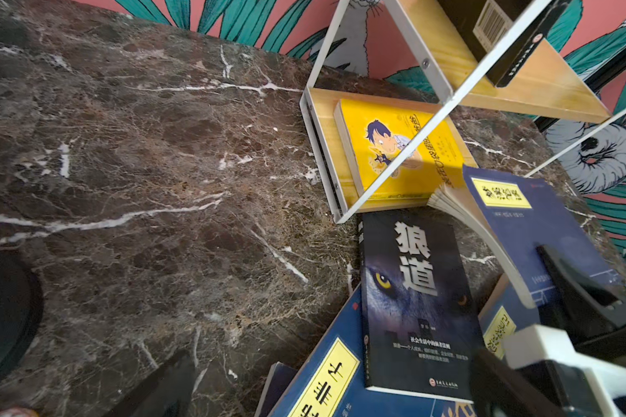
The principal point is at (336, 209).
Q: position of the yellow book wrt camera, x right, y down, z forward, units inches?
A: (2.8, -3.9, 16.1)
